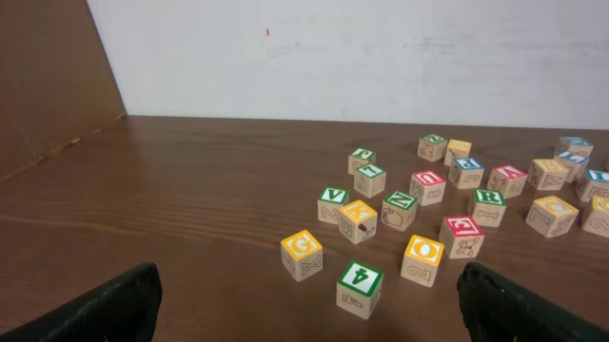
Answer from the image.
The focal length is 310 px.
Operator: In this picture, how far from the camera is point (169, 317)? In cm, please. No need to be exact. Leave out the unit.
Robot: 26
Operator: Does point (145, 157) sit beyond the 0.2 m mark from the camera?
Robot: yes
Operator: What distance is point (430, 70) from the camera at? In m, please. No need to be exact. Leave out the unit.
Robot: 0.54
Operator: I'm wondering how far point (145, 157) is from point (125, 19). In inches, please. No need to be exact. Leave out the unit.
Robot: 11
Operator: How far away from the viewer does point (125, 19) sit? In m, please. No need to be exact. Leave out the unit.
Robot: 0.59
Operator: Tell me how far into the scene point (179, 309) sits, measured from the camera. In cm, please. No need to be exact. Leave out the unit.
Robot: 27
